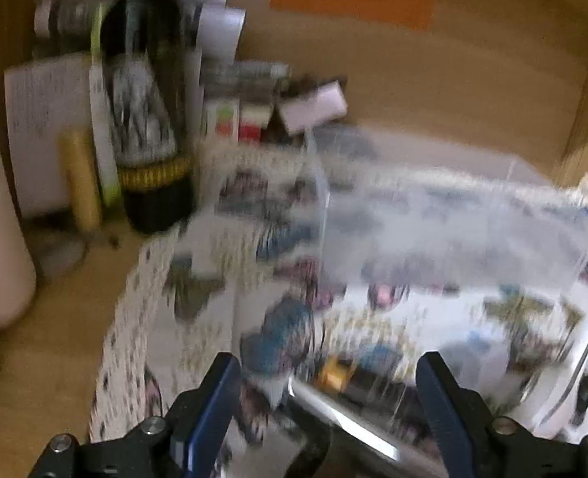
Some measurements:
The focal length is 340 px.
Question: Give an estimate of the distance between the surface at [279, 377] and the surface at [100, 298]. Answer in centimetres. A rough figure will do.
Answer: roughly 15 centimetres

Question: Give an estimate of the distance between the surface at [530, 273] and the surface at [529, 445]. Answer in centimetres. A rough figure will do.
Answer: roughly 24 centimetres

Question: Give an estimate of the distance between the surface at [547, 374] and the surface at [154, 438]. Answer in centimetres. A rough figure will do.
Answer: roughly 19 centimetres

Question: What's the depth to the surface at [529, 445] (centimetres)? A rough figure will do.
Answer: roughly 5 centimetres

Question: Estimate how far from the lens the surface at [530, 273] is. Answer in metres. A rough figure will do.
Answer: roughly 0.24 metres

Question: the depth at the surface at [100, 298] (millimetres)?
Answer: roughly 227 millimetres

